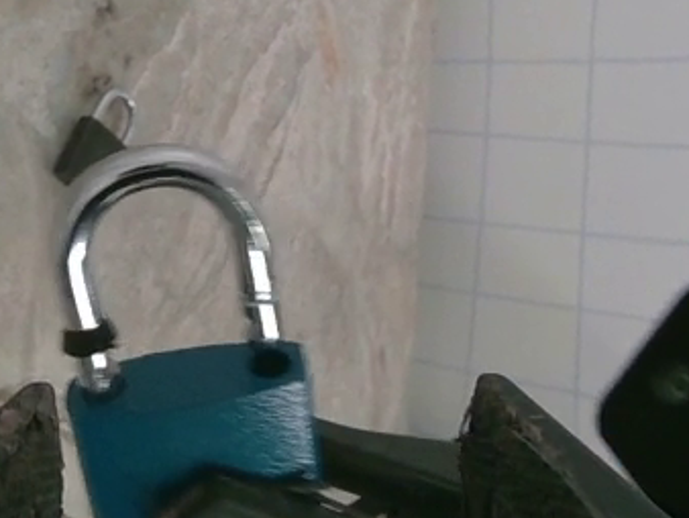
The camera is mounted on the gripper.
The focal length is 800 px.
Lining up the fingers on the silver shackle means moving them 1.6 centimetres to the left and 1.5 centimetres up.
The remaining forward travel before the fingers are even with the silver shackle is 3.7 centimetres.
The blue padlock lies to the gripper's left.
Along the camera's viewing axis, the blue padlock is 11.6 centimetres out.
